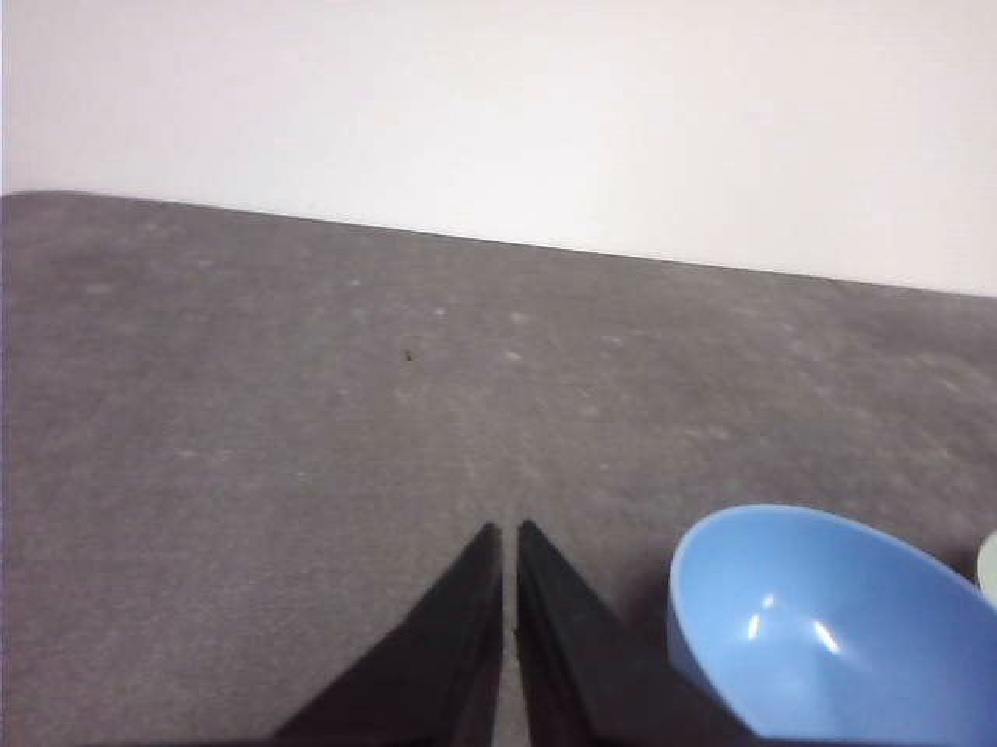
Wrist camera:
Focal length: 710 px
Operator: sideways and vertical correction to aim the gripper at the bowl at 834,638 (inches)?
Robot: right by 5.5 inches / down by 5.7 inches
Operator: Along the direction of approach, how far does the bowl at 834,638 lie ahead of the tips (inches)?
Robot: approx. 5.7 inches
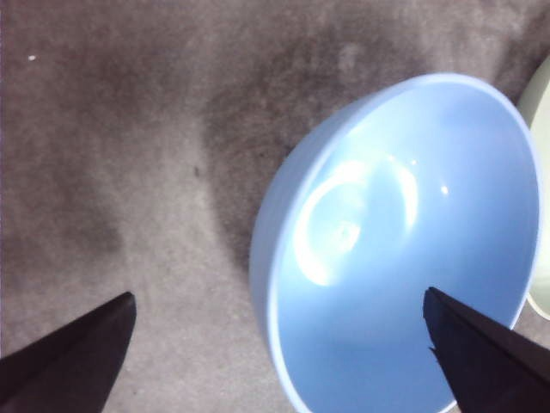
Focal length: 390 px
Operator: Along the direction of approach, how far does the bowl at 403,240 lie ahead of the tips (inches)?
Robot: approx. 3.0 inches
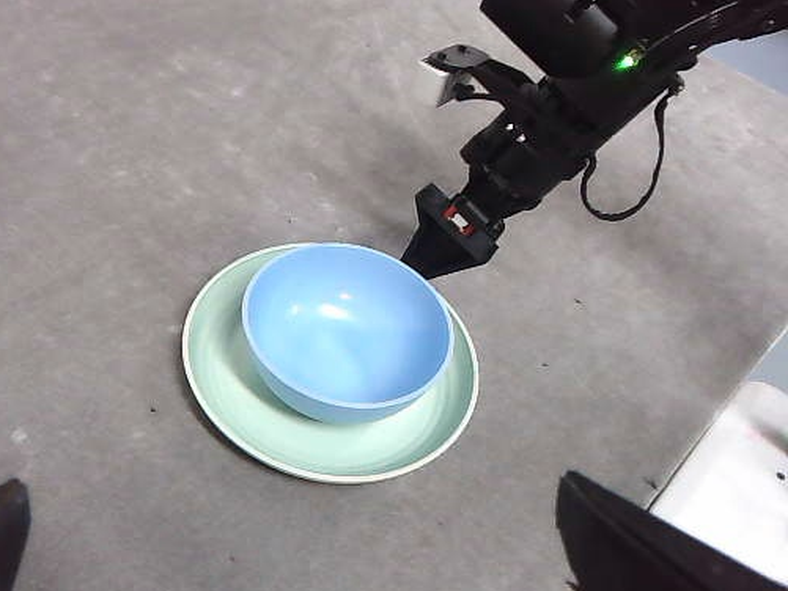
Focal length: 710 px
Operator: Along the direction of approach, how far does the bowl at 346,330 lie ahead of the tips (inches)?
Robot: approx. 14.6 inches
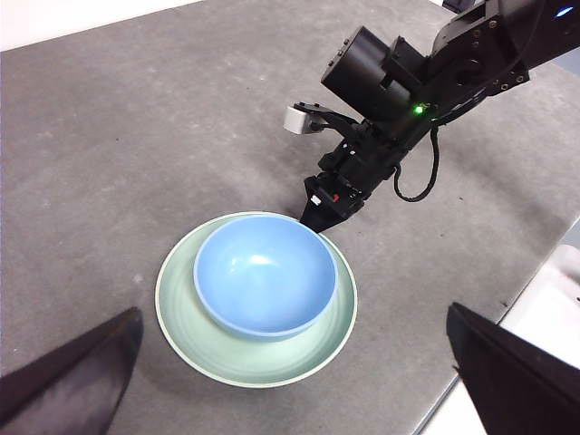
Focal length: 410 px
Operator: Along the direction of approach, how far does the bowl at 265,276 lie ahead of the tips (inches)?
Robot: approx. 11.3 inches
